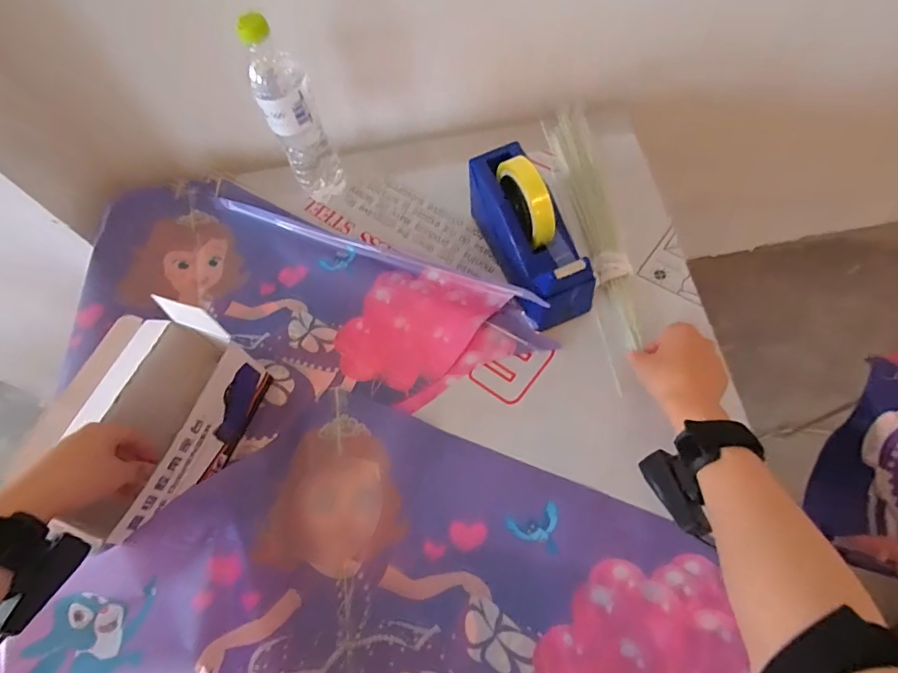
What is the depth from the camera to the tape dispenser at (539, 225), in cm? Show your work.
Edge pixels: (483, 153), (574, 319)
True size parallel to the image plane ≈ 21.6 cm
Size in the image = √((574 − 483)² + (319 − 153)²) = 189 px
Focal length ≈ 470 px
Distance = focal length × true size ÷ size in the image = 470 × 21.6 ÷ 189 = 53.7 cm
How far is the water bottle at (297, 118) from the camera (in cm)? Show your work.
Edge pixels: (247, 11), (328, 199)
True size parallel to the image plane ≈ 25.5 cm
Size in the image = √((328 − 247)² + (199 − 11)²) = 205 px
Distance = focal length × true size ÷ size in the image = 470 × 25.5 ÷ 205 = 58.5 cm
